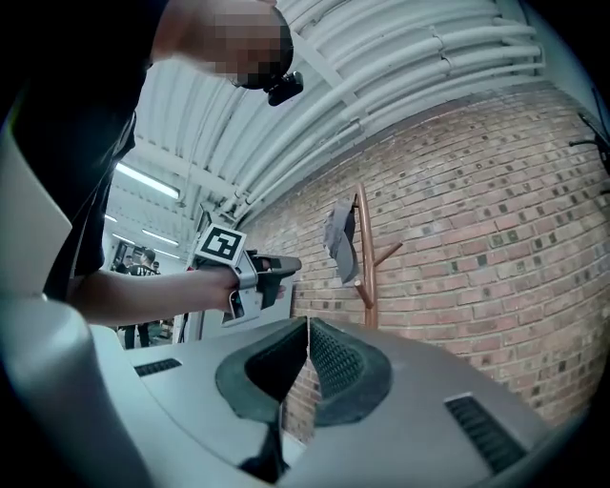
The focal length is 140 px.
Prompt: For the spot at (265, 207) and the stand located at (367, 255), which is farther from the camera?
Response: the spot at (265, 207)

Prompt: How far is the spot at (206, 322) away from the stand located at (367, 255) (centimeters)?
Response: about 66.4 centimeters

Prompt: How far does the camera sit from the spot at (350, 334) (centimeters)?
Response: about 7.8 centimeters

